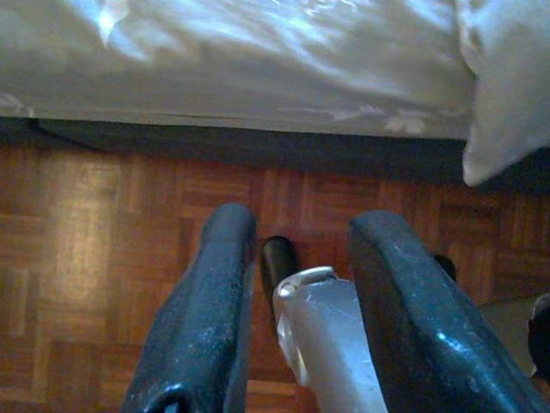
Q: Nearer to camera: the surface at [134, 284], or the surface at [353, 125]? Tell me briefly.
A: The nearer one is the surface at [353, 125].
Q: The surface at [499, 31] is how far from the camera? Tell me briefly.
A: The surface at [499, 31] sits about 0.191 m away.
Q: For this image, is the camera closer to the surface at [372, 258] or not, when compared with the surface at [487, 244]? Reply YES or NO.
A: YES.
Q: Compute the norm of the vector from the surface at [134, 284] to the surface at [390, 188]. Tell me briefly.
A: ~0.523 m
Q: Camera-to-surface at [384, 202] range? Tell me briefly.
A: The depth is 0.671 m.
